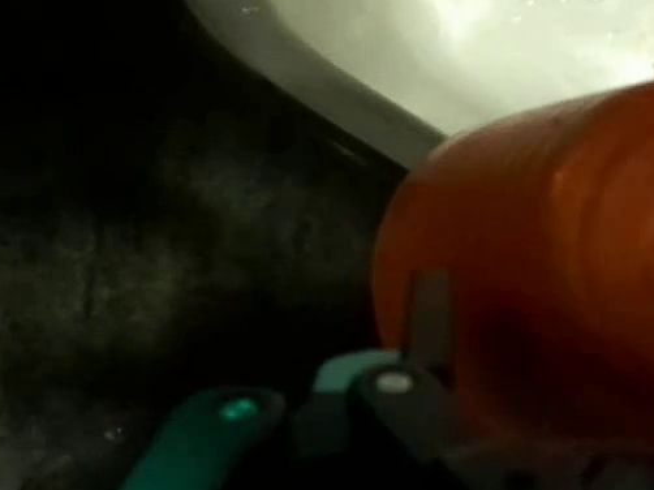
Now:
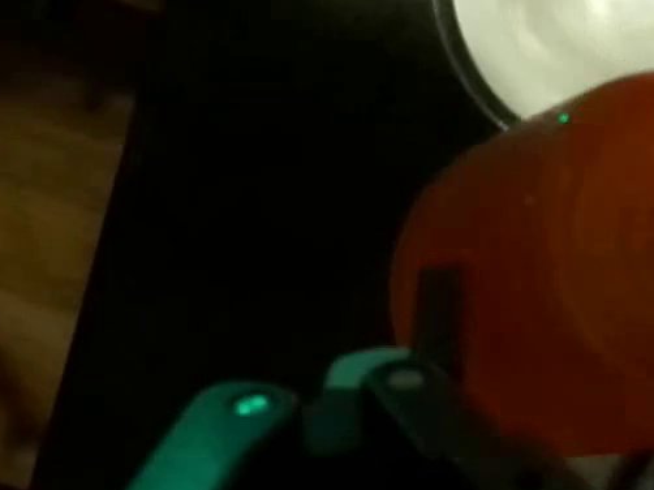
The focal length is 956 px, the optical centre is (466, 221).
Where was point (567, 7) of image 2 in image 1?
[415, 19]
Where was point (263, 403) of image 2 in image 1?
on the gripper
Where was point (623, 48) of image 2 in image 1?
[472, 77]
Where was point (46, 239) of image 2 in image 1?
out of view
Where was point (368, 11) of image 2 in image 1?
out of view
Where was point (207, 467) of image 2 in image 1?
on the gripper
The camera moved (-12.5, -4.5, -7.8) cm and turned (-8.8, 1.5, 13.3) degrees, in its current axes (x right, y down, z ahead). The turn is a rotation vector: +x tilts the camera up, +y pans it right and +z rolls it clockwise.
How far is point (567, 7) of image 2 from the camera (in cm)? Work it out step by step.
Match in image 1: (415, 19)
Lens distortion: small
With the camera's turn undone = (415, 19) rotated by (8.8, -1.5, -13.3) degrees = (322, -119)
Shift in x = 322 - 567 = -245 px
Pixels from centre = 322 - 466 = -144 px
Depth = (focal length * move right - pixels from centre * move ahead) / shift = (956 * (-12.5) - (-144) * (-7.8)) / (-245) = (-11950 - 1123.2) / (-245) = -13073.2 / (-245) = 53.4 cm
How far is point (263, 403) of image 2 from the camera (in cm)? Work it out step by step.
Match in image 1: it moves with the camera, so can't triangulate
Estimated depth ~ 11.5 cm
